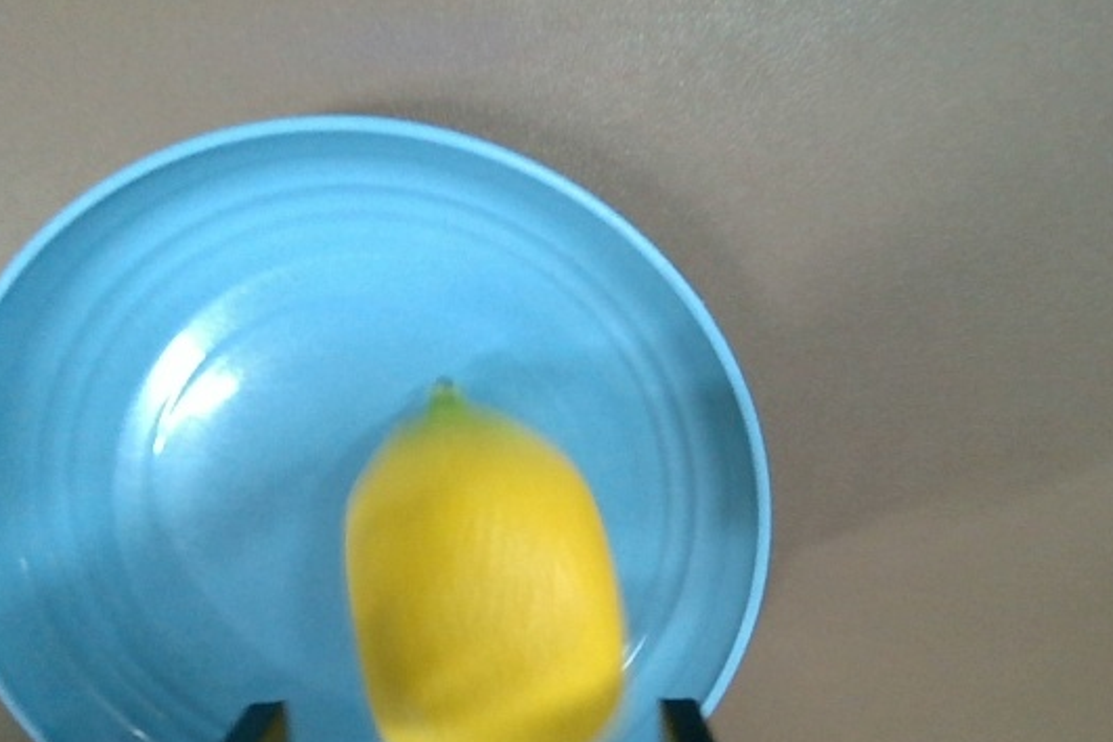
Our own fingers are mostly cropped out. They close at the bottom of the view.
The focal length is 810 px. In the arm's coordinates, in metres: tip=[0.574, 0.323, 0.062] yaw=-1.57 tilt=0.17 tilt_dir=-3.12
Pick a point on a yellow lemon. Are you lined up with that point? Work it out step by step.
Yellow lemon: pixel (483, 627)
Spot straight below the gripper: (479, 676)
Error right in the picture ~ 0.001 m
Error up in the picture ~ 0.012 m
Picture right, in the arm's axes = (cos(yaw), sin(yaw)) = (cos(-1.57), sin(-1.57)) = (0.001, -1.000)
Picture up, in the arm's axes = (-sin(yaw), cos(yaw)) = (1.000, 0.001)
Move = error right * picture right + error up * picture up = 0.001 * (0.001, -1.000) + 0.012 * (1.000, 0.001) = (0.012, -0.001) m
Goal = tip + move = (0.574, 0.323) + (0.012, -0.001) = (0.586, 0.322) m
Length of the move = sqrt(0.012**2 + (-0.001)**2) = 0.012 m
Lined up (within 0.02 m)? 0.012 < 0.02, so yes
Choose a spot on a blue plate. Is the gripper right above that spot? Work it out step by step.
Blue plate: pixel (105, 449)
Spot straight below the gripper: (479, 676)
Error right in the picture ~ -0.099 m
Error up in the picture ~ 0.040 m
Picture right, in the arm's axes = (cos(yaw), sin(yaw)) = (cos(-1.57), sin(-1.57)) = (0.001, -1.000)
Picture up, in the arm's axes = (-sin(yaw), cos(yaw)) = (1.000, 0.001)
Move = error right * picture right + error up * picture up = -0.099 * (0.001, -1.000) + 0.040 * (1.000, 0.001) = (0.040, 0.099) m
Goal = tip + move = (0.574, 0.323) + (0.040, 0.099) = (0.614, 0.422) m
Length of the move = sqrt(0.040**2 + 0.099**2) = 0.107 m
Lined up (within 0.02 m)? 0.107 >= 0.02, so no
